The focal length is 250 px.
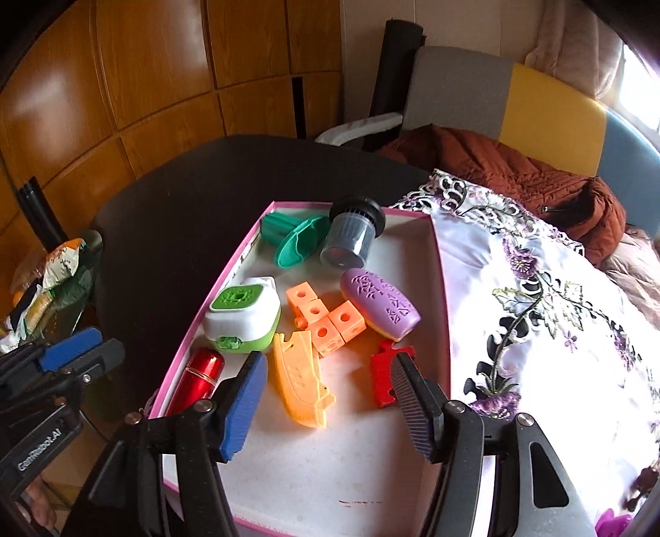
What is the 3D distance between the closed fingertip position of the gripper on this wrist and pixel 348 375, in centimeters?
5.8

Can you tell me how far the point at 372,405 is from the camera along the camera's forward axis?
16.3cm

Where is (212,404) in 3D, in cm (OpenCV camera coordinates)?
(-3.9, 3.9, 7.3)

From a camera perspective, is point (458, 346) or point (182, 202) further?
point (182, 202)

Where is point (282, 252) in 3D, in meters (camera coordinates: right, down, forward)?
(-0.043, -0.034, 0.231)

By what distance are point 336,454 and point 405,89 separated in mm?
1152

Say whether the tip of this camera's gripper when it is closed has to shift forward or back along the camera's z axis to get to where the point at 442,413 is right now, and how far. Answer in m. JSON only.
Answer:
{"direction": "back", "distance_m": 0.061}

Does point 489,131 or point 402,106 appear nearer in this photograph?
point 489,131

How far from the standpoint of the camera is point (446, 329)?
0.17m

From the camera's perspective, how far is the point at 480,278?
0.756 ft

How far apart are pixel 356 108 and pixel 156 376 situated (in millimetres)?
1490

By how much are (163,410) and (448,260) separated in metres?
0.30

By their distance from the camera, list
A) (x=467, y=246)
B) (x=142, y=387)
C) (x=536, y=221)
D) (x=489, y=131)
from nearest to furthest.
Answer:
1. (x=142, y=387)
2. (x=467, y=246)
3. (x=536, y=221)
4. (x=489, y=131)

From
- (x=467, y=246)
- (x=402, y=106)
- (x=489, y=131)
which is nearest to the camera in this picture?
(x=467, y=246)

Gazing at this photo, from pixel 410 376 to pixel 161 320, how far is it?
245 millimetres

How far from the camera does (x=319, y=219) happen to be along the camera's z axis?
0.25 m

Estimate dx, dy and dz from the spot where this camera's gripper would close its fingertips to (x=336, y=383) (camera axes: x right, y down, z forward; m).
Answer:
(0.005, 0.032, 0.046)

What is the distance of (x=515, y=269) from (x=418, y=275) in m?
0.14

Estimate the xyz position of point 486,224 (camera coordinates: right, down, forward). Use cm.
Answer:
(21.9, -8.9, 29.5)

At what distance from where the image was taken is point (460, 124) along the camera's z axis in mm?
664

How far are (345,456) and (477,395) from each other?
4.51 inches

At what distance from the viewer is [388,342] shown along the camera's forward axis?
0.591ft

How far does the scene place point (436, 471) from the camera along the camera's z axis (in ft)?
0.37

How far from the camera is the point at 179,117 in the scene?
606 millimetres

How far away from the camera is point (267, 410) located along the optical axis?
16.3 cm

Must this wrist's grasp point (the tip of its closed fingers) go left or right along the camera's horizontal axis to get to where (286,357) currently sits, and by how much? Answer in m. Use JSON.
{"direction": "left", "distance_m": 0.029}

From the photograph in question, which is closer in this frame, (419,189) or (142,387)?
(142,387)
